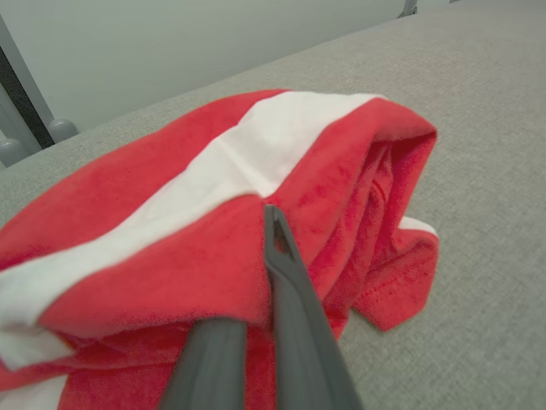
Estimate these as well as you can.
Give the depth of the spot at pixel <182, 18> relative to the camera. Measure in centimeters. approximately 49.8 centimeters
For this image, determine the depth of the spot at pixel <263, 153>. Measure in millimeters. approximately 115 millimeters
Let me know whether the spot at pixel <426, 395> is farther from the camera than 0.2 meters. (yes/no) no
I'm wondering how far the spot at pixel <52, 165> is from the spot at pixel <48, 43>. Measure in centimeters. approximately 26.5 centimeters
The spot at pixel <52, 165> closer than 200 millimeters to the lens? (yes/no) no
